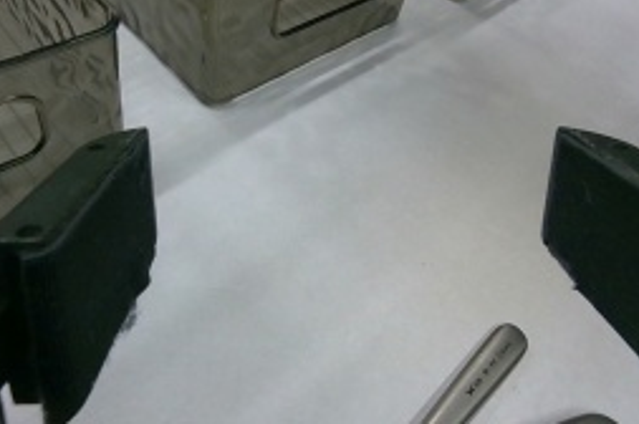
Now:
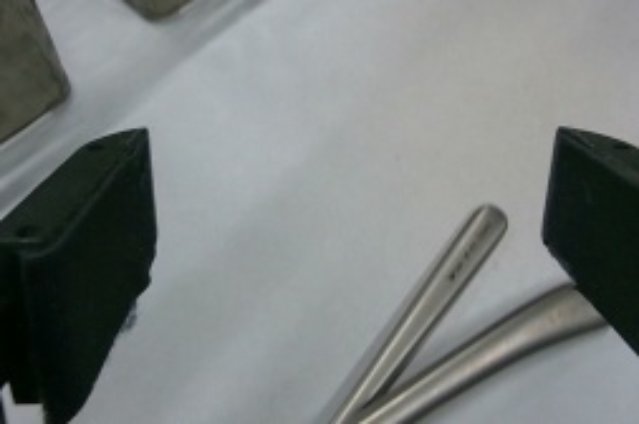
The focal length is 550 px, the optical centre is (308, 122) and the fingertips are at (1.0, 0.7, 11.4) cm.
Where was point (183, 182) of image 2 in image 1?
[217, 258]
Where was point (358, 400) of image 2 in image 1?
out of view
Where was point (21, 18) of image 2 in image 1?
[101, 87]
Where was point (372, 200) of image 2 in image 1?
[397, 303]
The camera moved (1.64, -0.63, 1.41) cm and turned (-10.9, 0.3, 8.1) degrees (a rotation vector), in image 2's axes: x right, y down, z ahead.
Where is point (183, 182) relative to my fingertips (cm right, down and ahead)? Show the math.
Same point in image 1: (217, 258)
Lens distortion: small
Corrected for the turn = (217, 258) rotated by (10.9, -0.3, -8.1) degrees = (229, 162)
Disparity in x = 229 - 183 = 46 px
Pixels from centre = 229 - 308 = -79 px
Depth = (focal length * move right - pixels from centre * move ahead) / disparity = (550 * 1.64 - (-79) * 1.41) / 46 = (902 - (-111.39)) / 46 = 1013.39 / 46 = 22.0 cm
Right of the camera = (x - centre x) * depth / focal length = (183 - 308) * 22.0 / 550 = -5.0 cm
Down from the camera = (y - centre y) * depth / focal length = (182 - 122) * 22.0 / 550 = 2.4 cm
From the fingertips = (right, down, depth) - fingertips = (-5.0, 2.4, 22.0) - (1.0, 0.7, 11.4) = (-6.0, 1.7, 10.6) cm
Between the fingers? no
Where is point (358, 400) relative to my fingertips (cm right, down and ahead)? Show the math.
Same point in image 1: out of view, so can't triangulate
Depth by eye ~ 17.5 cm
Right of the camera = (x - centre x) * depth / focal length = (358 - 308) * 17.5 / 550 = 1.6 cm
Down from the camera = (y - centre y) * depth / focal length = (400 - 122) * 17.5 / 550 = 8.8 cm
From the fingertips = (right, down, depth) - fingertips = (1.6, 8.8, 17.5) - (1.0, 0.7, 11.4) = (0.6, 8.1, 6.1) cm
Between the fingers? no
